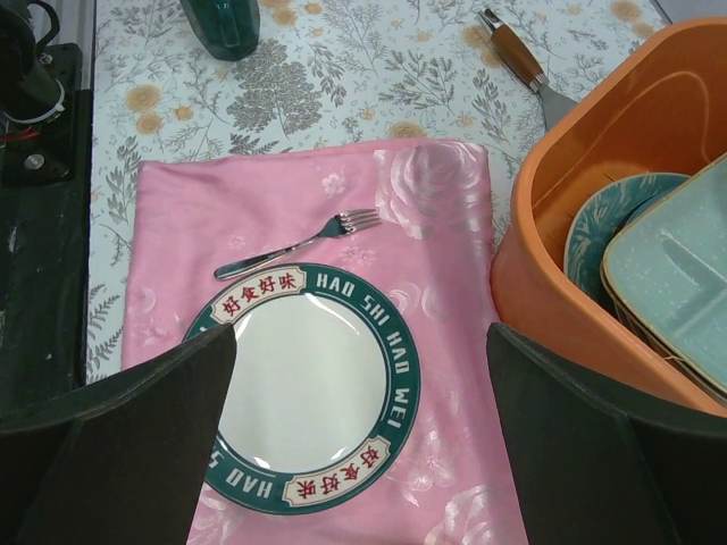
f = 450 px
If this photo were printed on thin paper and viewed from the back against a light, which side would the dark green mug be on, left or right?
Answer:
Right.
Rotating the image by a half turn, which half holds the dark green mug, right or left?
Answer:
Right.
